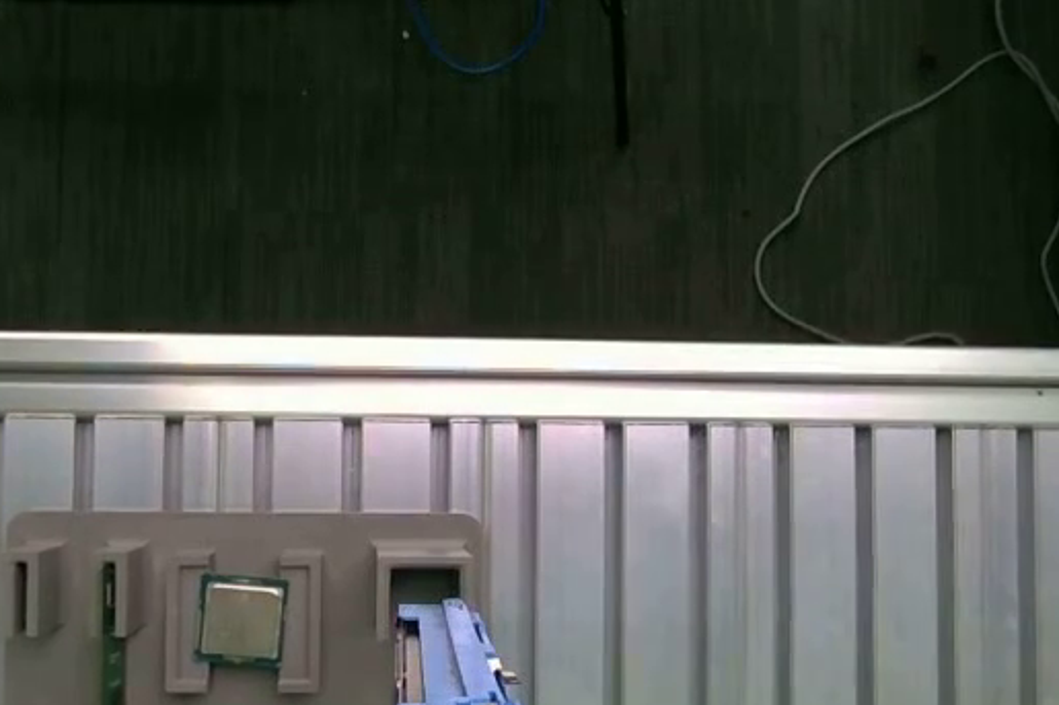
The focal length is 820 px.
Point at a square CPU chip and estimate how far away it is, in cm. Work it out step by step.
Position in the image: (241, 609)
Endpoints: (238, 662), (244, 578)
Size in the image = sqrt((244 - 238)**2 + (662 - 578)**2) = 84 px
Real size ~ 3.5 cm
Depth = focal length * real size / size in the image = 820 * 3.5 / 84 = 34.2 cm
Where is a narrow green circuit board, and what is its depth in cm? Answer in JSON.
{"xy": [114, 648], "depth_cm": 33.5}
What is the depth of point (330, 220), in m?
1.204
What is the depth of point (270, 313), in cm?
119.5
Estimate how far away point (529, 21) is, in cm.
123.2
